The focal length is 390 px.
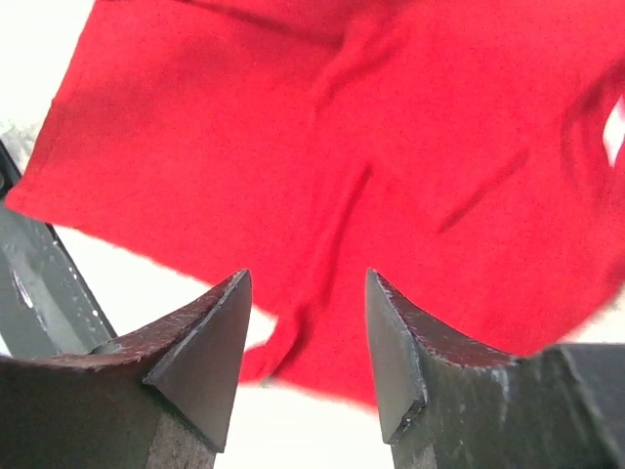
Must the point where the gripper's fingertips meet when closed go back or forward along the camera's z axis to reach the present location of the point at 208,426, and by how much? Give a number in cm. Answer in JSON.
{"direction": "back", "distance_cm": 5.5}

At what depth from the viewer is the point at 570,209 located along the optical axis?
0.997 ft

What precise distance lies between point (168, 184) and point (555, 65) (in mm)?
387

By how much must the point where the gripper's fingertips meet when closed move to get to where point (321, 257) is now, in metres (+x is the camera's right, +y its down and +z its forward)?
(0.007, 0.004, 0.204)

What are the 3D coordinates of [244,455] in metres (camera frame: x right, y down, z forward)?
(-0.070, 0.205, 0.349)

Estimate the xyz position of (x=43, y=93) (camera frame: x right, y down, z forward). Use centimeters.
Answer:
(-35.6, -17.9, 48.8)

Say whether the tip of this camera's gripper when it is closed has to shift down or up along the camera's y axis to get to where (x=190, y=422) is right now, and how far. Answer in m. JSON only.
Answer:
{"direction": "down", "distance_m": 0.023}

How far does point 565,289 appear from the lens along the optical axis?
297 mm

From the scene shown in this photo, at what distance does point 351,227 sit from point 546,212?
0.527 ft

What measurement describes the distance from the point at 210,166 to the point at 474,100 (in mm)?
264

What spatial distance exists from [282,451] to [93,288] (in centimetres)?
26.9

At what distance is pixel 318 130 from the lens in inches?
14.60

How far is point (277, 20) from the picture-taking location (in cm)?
40.3

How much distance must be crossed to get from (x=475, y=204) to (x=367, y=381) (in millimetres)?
176

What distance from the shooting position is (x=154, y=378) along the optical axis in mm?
65

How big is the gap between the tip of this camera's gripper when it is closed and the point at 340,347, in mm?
207

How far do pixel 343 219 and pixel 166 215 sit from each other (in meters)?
0.193

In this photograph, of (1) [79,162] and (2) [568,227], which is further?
(1) [79,162]

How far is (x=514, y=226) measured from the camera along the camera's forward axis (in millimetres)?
313

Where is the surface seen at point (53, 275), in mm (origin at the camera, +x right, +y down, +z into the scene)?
(-308, 49, 438)

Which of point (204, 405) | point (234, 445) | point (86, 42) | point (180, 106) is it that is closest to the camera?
point (204, 405)

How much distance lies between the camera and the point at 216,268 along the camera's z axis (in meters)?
0.383

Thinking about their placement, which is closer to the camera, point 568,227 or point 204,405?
point 204,405

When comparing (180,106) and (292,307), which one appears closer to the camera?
(292,307)

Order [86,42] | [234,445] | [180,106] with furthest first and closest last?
[86,42] → [180,106] → [234,445]

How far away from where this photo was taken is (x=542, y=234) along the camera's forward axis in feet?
1.006

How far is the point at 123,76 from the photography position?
454 mm
